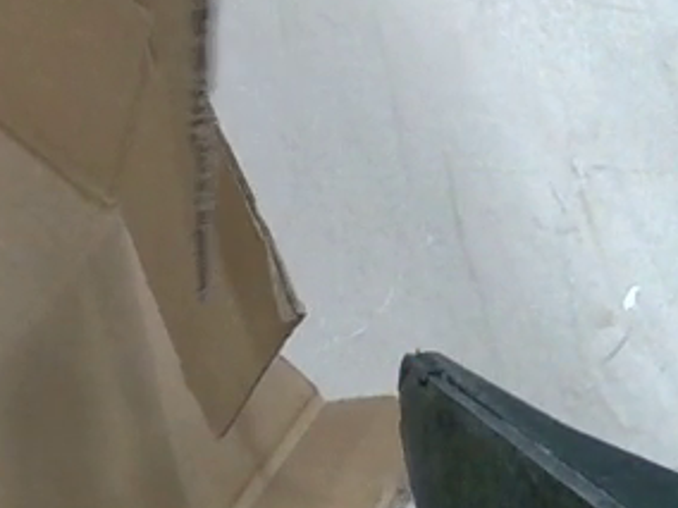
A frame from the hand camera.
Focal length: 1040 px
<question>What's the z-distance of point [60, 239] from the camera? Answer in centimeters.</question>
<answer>23.7 cm</answer>
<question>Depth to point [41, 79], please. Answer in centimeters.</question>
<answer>21.0 cm</answer>
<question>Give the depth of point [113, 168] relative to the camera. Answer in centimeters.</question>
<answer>22.5 cm</answer>
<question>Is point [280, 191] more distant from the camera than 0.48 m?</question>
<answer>nope</answer>
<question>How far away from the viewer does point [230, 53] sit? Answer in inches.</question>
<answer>12.0 in</answer>
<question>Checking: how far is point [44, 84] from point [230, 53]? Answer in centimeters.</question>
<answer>10.1 cm</answer>
